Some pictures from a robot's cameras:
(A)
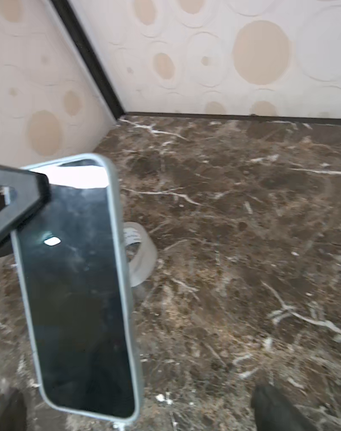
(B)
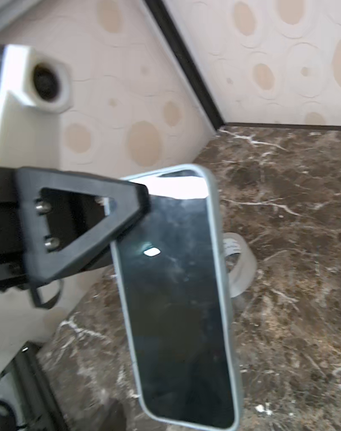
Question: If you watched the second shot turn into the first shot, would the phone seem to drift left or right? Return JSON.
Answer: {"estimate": "left"}

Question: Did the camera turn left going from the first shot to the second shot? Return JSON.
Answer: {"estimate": "yes"}

